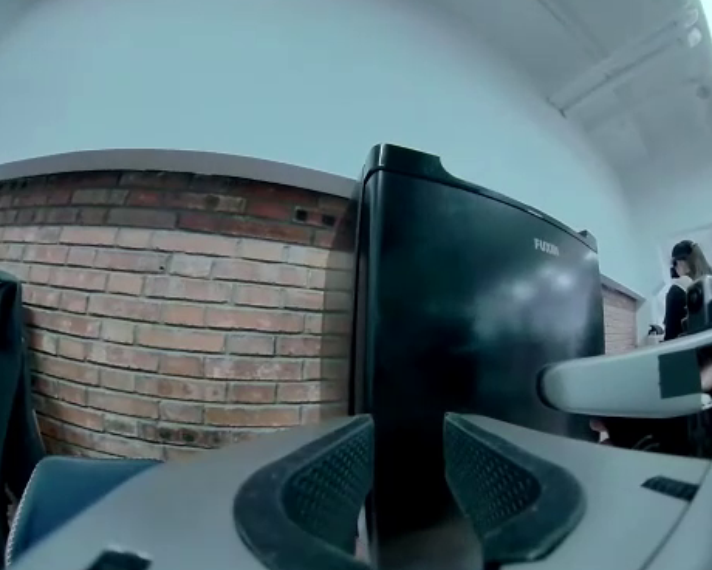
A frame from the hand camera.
How far away does the surface at (605, 318) sit from the point where this was shot? Use centimeters. No need to be exact. Answer in JSON.
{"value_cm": 111}
What's the camera depth reading for the black fridge located at (480, 364)? Use centimeters. No need to be exact. Answer in JSON.
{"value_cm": 18}
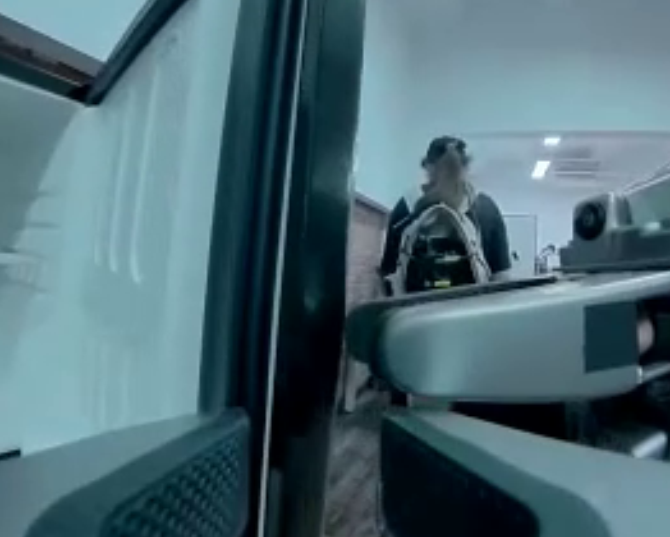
How far away does the surface at (407, 359) sit from the point where this was shot? Use centimeters. No need to be exact. Answer in JSON.
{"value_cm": 10}
What's the camera depth reading for the surface at (517, 476)? Use centimeters. No need to be exact. Answer in JSON.
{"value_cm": 7}
